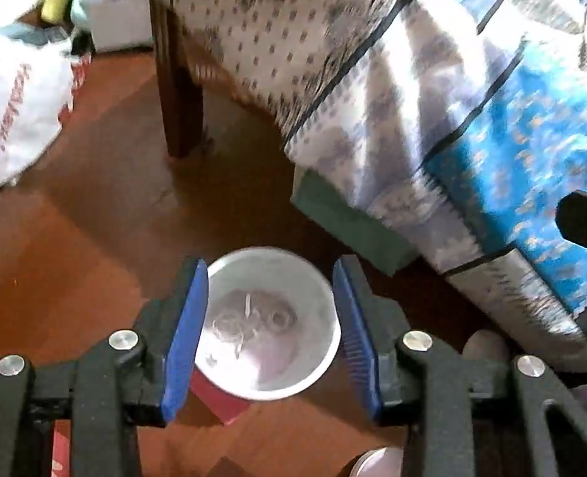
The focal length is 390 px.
The white plastic bag @ (18, 115) has a depth from the camera of 52.4 centimetres.
The small white bin @ (317, 295) has a depth from the camera of 47.5 centimetres.
Pixel (456, 452) has a depth from the camera of 5.5 centimetres.
Pixel (72, 288) has a depth from the camera of 56.3 centimetres.
Pixel (452, 222) has a depth from the camera of 33.6 centimetres.
Pixel (191, 213) has a depth from the camera of 65.1 centimetres.
Seen from the camera, pixel (349, 300) lies at a depth of 10.4 centimetres.
The distance between the lens and pixel (250, 356) is 56.9 centimetres.
